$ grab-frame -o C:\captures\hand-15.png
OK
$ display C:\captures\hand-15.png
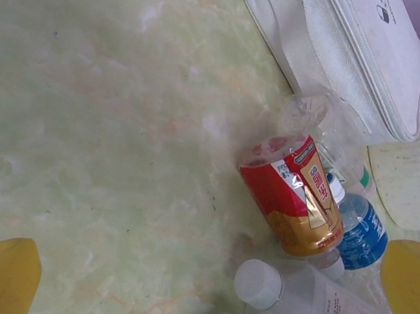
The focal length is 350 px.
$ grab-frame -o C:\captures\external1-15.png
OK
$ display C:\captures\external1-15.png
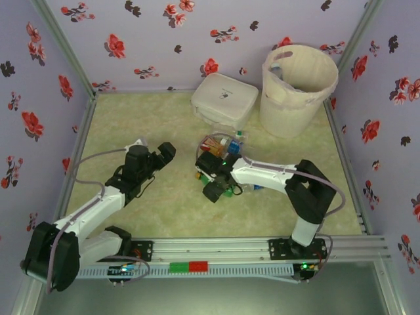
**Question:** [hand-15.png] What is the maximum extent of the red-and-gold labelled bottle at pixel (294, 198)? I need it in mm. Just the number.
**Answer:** 102

